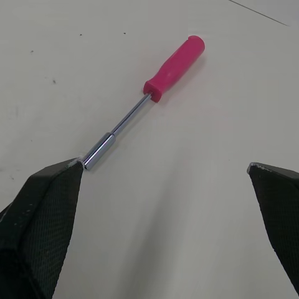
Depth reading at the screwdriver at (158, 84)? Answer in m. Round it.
0.21m
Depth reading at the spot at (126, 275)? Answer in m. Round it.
0.15m
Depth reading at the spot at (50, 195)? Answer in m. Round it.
0.07m
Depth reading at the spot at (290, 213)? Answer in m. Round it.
0.07m
